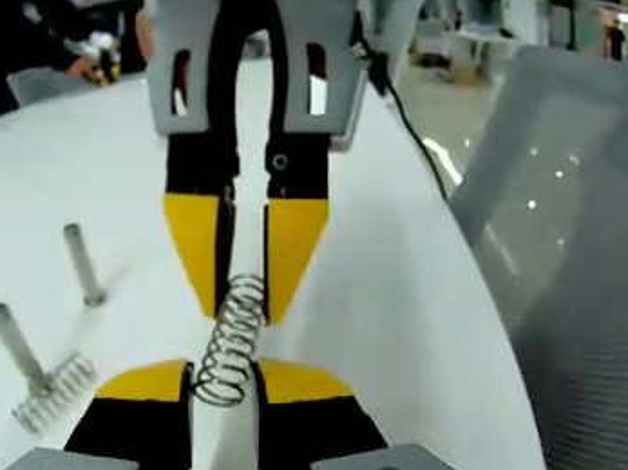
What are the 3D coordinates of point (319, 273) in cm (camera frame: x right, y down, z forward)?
(0.4, 2.7, 26.6)

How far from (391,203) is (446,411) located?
21.8 cm

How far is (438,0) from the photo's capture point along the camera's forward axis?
4052mm

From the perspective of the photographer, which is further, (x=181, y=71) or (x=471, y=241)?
(x=471, y=241)

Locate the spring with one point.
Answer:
(227, 351)

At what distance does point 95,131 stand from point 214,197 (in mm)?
636

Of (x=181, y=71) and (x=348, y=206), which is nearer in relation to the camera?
(x=181, y=71)

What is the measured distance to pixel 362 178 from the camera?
406 mm

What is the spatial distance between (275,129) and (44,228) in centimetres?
30.6

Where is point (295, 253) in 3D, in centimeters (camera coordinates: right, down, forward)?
(-0.6, 0.6, 13.1)

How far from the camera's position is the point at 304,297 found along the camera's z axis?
0.246 meters

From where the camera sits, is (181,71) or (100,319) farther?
(100,319)

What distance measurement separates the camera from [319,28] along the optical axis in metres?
0.124

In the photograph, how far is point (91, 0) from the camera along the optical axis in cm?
195.9

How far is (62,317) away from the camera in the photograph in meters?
0.209

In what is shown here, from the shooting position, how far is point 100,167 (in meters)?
0.447

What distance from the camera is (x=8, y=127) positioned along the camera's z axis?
72.2cm

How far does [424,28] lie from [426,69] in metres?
0.541
